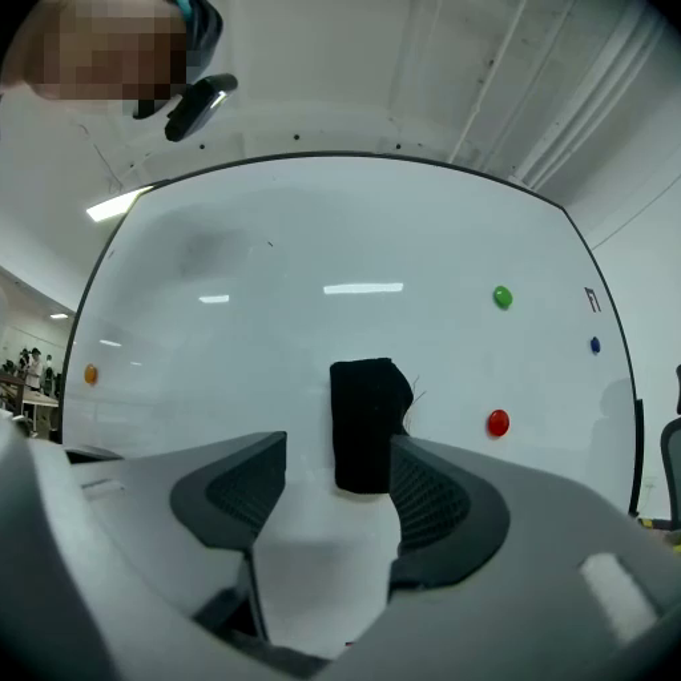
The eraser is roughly 62 mm across.
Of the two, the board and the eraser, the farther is the board.
